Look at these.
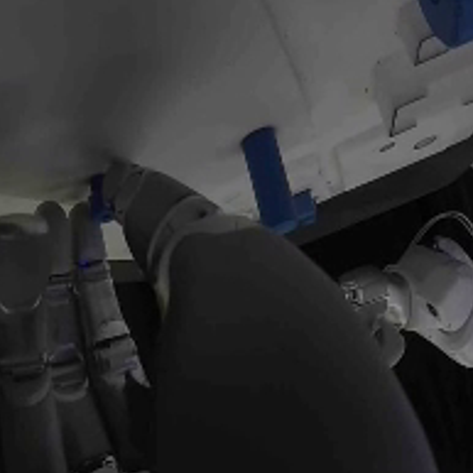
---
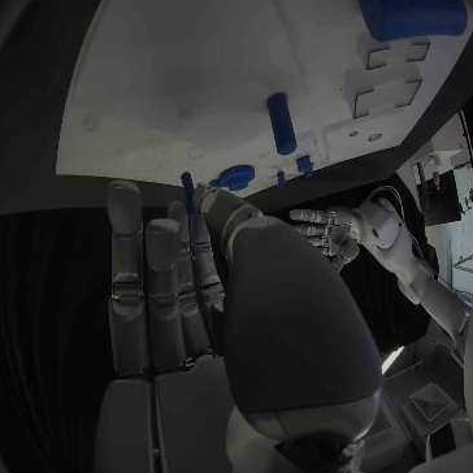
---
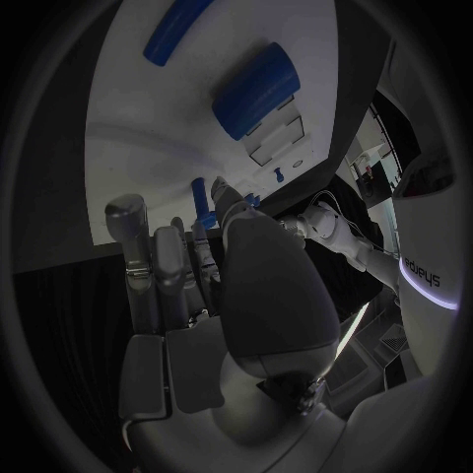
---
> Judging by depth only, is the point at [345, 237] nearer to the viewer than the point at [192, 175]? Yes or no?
No
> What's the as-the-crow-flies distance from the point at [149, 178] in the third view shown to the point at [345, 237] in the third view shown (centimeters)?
58.5 centimeters
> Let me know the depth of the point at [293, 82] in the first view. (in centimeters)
14.4 centimeters
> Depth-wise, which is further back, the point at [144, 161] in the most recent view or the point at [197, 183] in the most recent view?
The point at [197, 183] in the most recent view
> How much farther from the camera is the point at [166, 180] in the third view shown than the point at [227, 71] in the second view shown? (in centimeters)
3.9 centimeters
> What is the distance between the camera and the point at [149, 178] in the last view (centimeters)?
12.4 centimeters
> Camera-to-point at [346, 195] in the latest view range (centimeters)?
115.3 centimeters
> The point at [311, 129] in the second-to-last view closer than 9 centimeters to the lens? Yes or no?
No
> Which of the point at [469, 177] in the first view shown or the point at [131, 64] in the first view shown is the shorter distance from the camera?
The point at [131, 64] in the first view shown
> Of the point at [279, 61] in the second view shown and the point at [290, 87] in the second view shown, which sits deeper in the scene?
The point at [290, 87] in the second view shown
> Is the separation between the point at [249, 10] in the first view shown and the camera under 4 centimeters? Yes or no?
No
